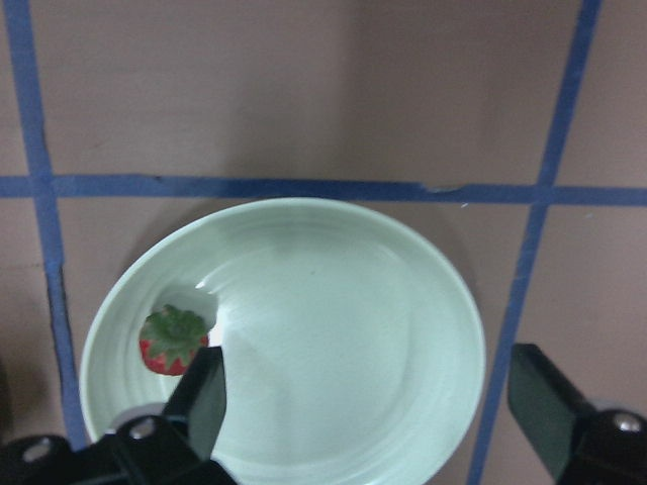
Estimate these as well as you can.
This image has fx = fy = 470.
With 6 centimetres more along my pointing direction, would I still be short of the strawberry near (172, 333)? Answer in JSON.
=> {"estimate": false}
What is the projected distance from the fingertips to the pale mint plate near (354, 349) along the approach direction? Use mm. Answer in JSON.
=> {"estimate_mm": 86}
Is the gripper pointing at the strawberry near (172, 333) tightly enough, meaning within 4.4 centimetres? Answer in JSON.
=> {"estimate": false}
